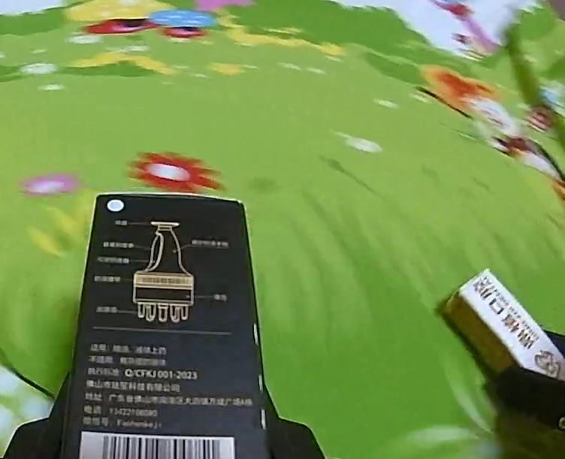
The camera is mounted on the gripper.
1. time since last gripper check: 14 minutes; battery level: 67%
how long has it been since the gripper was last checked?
it's been 14 minutes since the last gripper check.
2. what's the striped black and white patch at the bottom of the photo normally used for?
it's scanned to identify a product, like at a checkout.
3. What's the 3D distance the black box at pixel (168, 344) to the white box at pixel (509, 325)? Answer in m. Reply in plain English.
Close to 0.163 meters.
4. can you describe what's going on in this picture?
a black box printed with a gold line drawing and chinese text is at the bottom, right by the dark gripper. a smaller white and gold box sits off to the right near another dark object. they're over a bright green fabric covered in cartoon-style flowers and other colorful pictures.
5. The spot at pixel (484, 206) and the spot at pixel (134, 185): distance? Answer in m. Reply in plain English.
Somewhere around 0.218 meters.
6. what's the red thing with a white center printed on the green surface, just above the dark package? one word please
flower
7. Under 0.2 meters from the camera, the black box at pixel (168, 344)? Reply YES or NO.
YES
